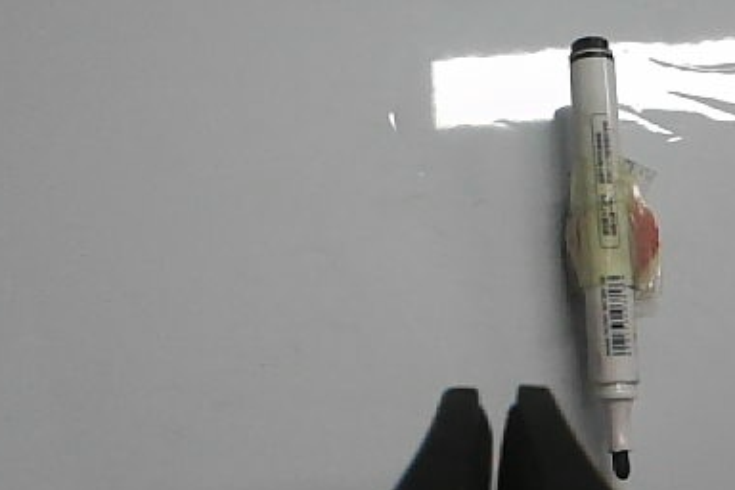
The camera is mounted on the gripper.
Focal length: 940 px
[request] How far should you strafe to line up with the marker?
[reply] Centering the tool tip on the marker calls for a sideways translation of 3.5 centimeters right.
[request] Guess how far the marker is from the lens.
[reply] From the lens, the marker is about 28.5 centimeters away.
